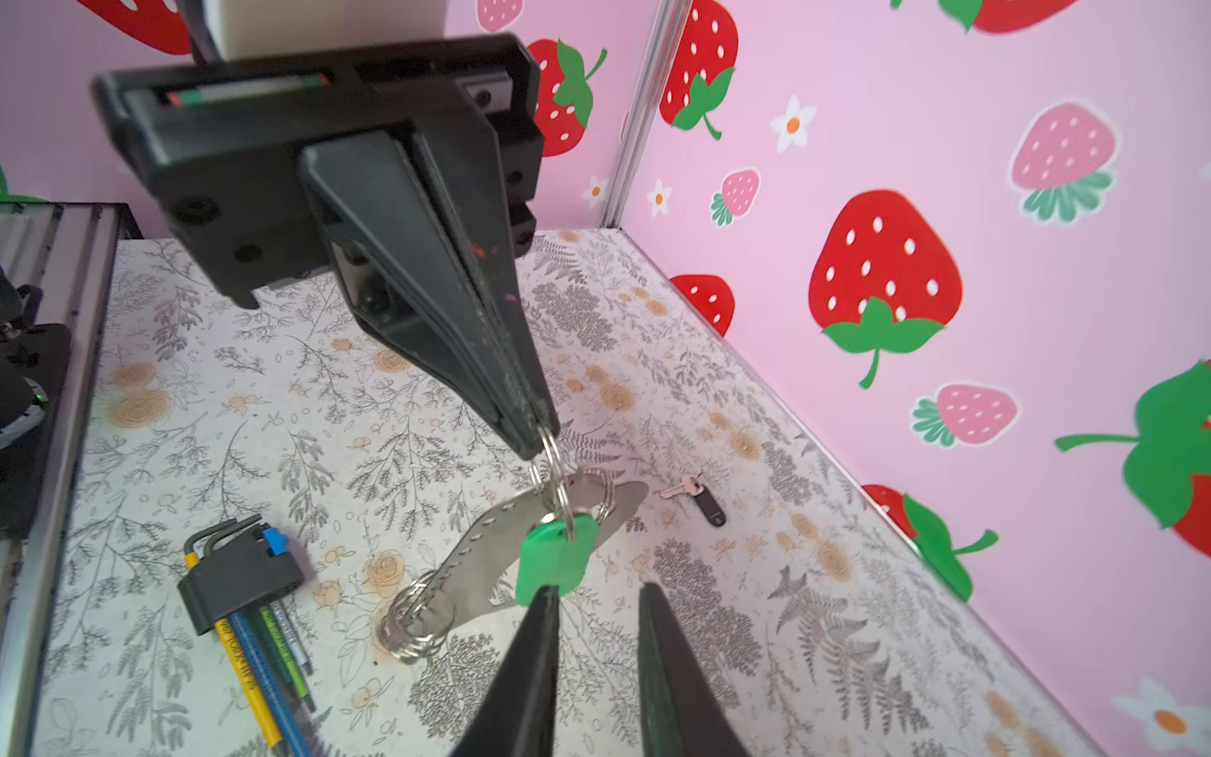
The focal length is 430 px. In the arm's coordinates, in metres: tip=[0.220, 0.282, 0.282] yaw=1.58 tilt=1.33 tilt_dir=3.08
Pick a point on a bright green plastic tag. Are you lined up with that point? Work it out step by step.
Bright green plastic tag: pixel (556, 557)
Where the gripper would land if lowered straight down: below the image
Gap right in the image ≈ -0.006 m
Gap up in the image ≈ 0.019 m
Image right, in the arm's axes = (cos(yaw), sin(yaw)) = (cos(1.58), sin(1.58)) = (-0.009, 1.000)
Image up, in the arm's axes = (-sin(yaw), cos(yaw)) = (-1.000, -0.009)
Move = gap right × image right + gap up × image up = -0.006 × (-0.009, 1.000) + 0.019 × (-1.000, -0.009) = (-0.019, -0.006) m
New position = tip + move = (0.220, 0.282) + (-0.019, -0.006) = (0.201, 0.276) m
Length of the move = √((-0.019)² + (-0.006)²) = 0.01992 m
Lined up (within 0.02 m)? 0.01992 < 0.02, so yes
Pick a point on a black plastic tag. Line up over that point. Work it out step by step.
Black plastic tag: pixel (699, 499)
Where the gripper would land if lowered straight down: below the image
Gap right in the image ≈ 0.199 m
Gap up in the image ≈ 0.223 m
Image right, in the arm's axes = (cos(yaw), sin(yaw)) = (cos(1.58), sin(1.58)) = (-0.009, 1.000)
Image up, in the arm's axes = (-sin(yaw), cos(yaw)) = (-1.000, -0.009)
Move = gap right × image right + gap up × image up = 0.199 × (-0.009, 1.000) + 0.223 × (-1.000, -0.009) = (-0.225, 0.197) m
New position = tip + move = (0.220, 0.282) + (-0.225, 0.197) = (-0.005, 0.479) m
Length of the move = √((-0.225)² + 0.197²) = 0.299 m
Lined up to begin with (within 0.02 m)? 0.299 ≥ 0.02, so no
